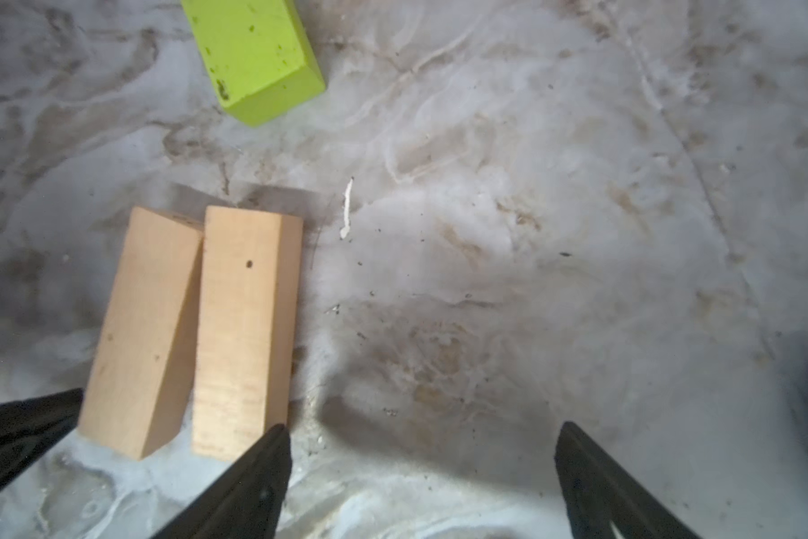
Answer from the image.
How far must I push the gripper forward so the fingertips line up with the lime-green block at 249,34 (millimeters)?
47

Please estimate the fingertips' distance from the tan block at 136,397. Report lengths in millimeters.
94

The lime-green block at 249,34 sideways from the fingers: how far (millimeters)? Positive means right.
-50

